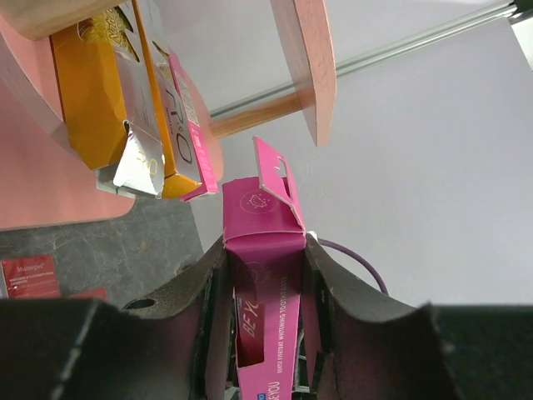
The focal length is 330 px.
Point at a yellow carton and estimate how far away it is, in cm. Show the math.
Location: (102, 75)
Edge pixels: (64, 113), (151, 97)
Size in the image = sqrt((151 - 64)**2 + (113 - 97)**2) = 88 px
True size ~ 5.6 cm
Depth = focal length * true size / size in the image = 330 * 5.6 / 88 = 21.0 cm
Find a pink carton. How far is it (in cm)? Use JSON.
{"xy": [263, 222], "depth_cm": 12.5}
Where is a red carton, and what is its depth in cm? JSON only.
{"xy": [30, 277], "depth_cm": 31.1}
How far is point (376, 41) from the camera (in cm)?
82.8
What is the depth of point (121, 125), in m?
0.189
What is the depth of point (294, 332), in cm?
15.7
